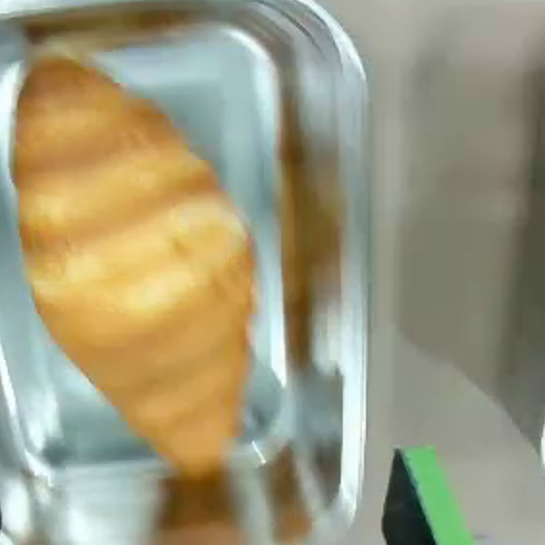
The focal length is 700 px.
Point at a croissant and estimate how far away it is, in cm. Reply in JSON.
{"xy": [135, 274], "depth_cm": 19.0}
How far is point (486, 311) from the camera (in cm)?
25.8
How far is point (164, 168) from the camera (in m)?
0.192
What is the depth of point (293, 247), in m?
0.230
